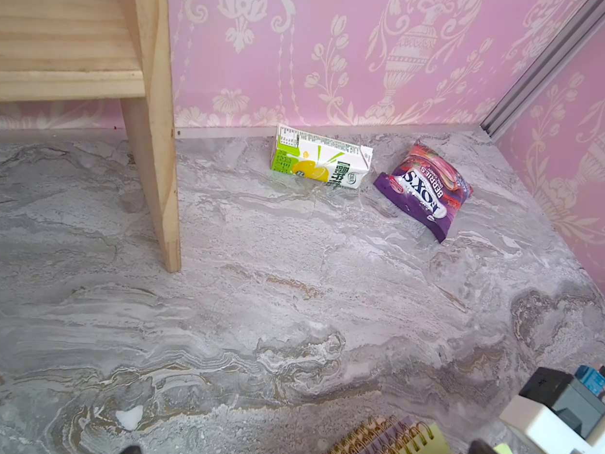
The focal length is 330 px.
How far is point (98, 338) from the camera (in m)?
0.304
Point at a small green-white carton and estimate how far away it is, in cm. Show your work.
Pixel: (322, 158)
Opposite edges: (274, 146), (368, 170)
Apparent size = √((368 - 274)² + (170 - 146)²) = 97 px
Actual size ≈ 13.4 cm
Depth = focal length · actual size / apparent size = 330 · 13.4 / 97 = 45.6 cm
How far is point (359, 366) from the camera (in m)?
0.368
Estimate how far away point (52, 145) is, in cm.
37.8
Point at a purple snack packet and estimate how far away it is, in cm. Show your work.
Pixel: (425, 187)
Opposite edges: (399, 164), (456, 213)
Apparent size = √((456 - 399)² + (213 - 164)²) = 75 px
Actual size ≈ 11.2 cm
Depth = focal length · actual size / apparent size = 330 · 11.2 / 75 = 49.3 cm
